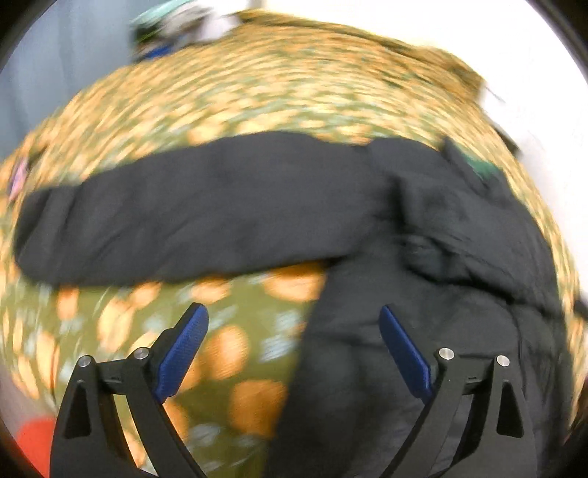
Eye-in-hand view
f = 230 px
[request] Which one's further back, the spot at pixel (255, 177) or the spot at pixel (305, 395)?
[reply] The spot at pixel (255, 177).
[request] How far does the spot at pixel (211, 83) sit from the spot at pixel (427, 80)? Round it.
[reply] Approx. 119 cm.
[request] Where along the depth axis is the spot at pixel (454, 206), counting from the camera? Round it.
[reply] Approx. 23 cm.
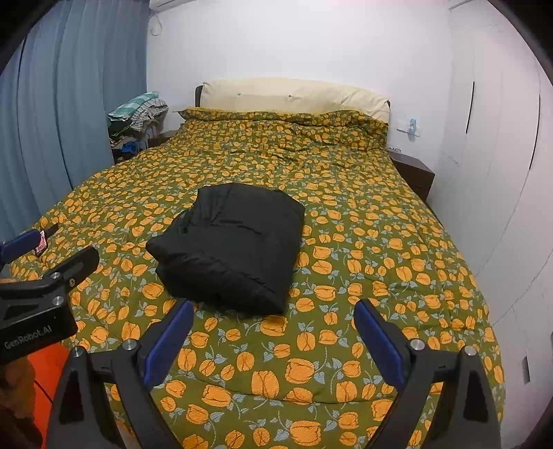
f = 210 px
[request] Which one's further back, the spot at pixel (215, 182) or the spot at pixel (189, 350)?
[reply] The spot at pixel (215, 182).
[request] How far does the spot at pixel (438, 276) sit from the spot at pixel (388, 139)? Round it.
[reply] Approx. 158 cm.
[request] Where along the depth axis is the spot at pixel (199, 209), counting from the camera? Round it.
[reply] Approx. 49 cm.
